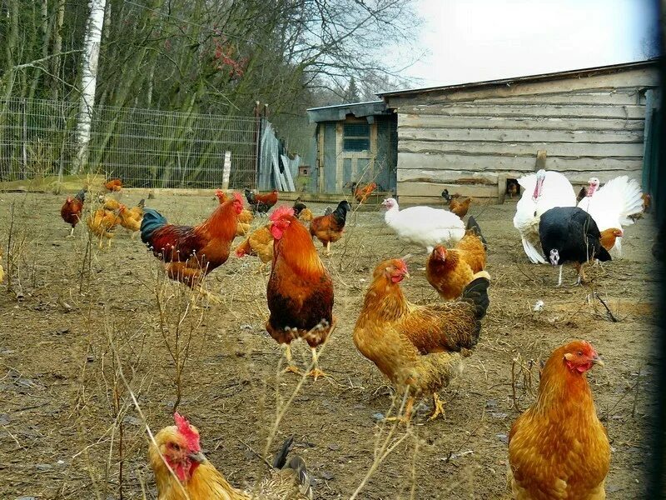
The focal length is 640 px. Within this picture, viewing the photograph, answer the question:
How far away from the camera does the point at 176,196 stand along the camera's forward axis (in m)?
18.1

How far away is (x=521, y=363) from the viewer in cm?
383

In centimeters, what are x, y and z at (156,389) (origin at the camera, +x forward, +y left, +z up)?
(446, 124, -98)

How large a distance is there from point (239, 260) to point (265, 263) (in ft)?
3.32

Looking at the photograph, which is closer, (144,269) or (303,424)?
(303,424)

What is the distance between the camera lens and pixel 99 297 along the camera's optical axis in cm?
610

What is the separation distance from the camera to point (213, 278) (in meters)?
8.34

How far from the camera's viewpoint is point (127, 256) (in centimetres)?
931

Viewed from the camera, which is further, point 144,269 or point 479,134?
point 479,134

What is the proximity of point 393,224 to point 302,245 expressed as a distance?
16.6 ft

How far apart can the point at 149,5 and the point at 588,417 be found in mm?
18634

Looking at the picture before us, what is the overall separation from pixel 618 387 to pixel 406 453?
1.91 m

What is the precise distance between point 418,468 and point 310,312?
1797 mm

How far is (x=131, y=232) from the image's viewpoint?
1133cm

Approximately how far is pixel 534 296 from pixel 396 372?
12.7 feet

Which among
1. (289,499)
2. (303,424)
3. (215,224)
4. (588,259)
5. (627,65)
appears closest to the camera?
(289,499)

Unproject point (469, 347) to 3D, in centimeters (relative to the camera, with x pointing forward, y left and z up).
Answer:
(462, -99, -70)

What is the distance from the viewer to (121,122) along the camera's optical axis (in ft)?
60.9

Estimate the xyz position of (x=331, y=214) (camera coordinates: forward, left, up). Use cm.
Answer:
(1037, 2, 58)

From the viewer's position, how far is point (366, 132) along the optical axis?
21.2 meters

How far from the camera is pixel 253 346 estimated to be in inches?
225

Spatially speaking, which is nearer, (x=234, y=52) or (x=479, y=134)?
(x=479, y=134)

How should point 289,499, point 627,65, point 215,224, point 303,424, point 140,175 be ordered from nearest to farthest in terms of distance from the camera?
point 289,499 → point 303,424 → point 215,224 → point 627,65 → point 140,175
